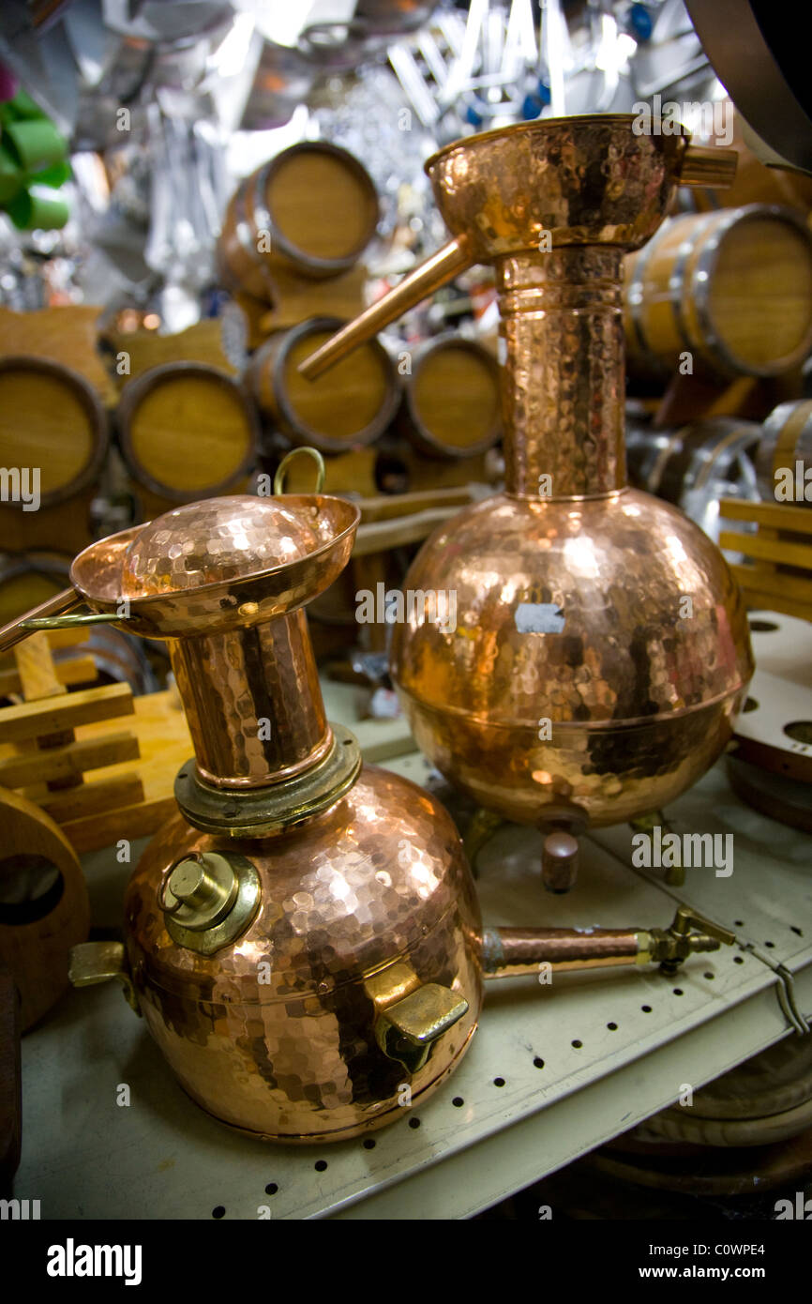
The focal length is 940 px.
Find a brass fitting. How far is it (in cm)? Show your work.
Position in the image: (681, 940)
Opposite edges: (638, 955), (729, 929)
Size in pixels = sqrt((729 - 638)^2 + (955 - 929)^2) = 95 px
Actual size ≈ 5.3 cm
Distance = focal length * actual size / size in pixels = 940 * 5.3 / 95 = 52.4 cm
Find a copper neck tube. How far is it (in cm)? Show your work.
Position in the image: (562, 371)
Opposite edges: (562, 248), (564, 495)
Size in pixels = sqrt((564 - 562)^2 + (495 - 248)^2) = 247 px
Actual size ≈ 14.1 cm
Distance = focal length * actual size / size in pixels = 940 * 14.1 / 247 = 53.7 cm
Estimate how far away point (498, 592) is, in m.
0.53
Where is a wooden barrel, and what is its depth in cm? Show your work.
Position in the image: (297, 218)
Opposite edges: (220, 270), (367, 171)
Size in pixels = sqrt((367 - 220)^2 + (270 - 171)^2) = 177 px
Actual size ≈ 18.7 cm
Distance = focal length * actual size / size in pixels = 940 * 18.7 / 177 = 99.3 cm
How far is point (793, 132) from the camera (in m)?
0.50
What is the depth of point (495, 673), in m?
0.52
